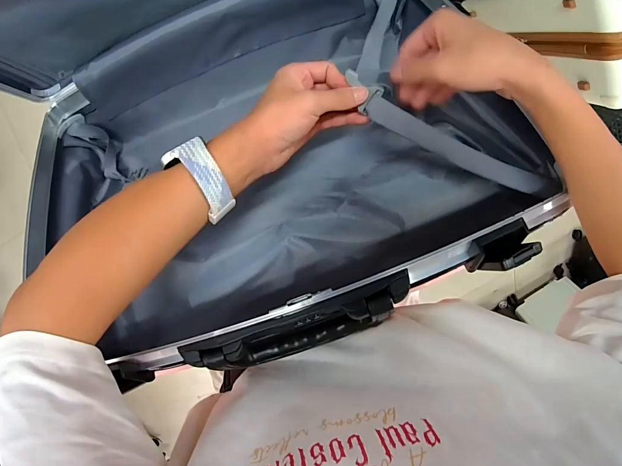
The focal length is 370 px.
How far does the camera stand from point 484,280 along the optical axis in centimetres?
170.7

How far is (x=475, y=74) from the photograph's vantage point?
0.229 metres

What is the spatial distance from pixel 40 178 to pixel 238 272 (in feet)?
1.063

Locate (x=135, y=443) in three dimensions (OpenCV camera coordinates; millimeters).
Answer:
(-120, 151, 207)

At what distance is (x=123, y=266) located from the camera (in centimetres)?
22.6

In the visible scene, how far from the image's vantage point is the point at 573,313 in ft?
0.817

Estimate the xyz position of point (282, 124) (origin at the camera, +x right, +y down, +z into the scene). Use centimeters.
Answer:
(-2.2, -8.7, 28.6)

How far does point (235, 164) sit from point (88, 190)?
0.361 metres

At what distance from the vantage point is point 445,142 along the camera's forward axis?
0.328m

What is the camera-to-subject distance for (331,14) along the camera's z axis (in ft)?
1.637

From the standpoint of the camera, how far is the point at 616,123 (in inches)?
47.00

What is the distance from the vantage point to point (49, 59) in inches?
15.37

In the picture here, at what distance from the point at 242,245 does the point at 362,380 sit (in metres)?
0.230

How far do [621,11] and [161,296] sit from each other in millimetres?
1040

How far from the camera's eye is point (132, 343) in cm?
43.6

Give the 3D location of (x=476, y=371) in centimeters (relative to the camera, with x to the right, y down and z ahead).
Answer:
(13.0, 11.3, 25.8)
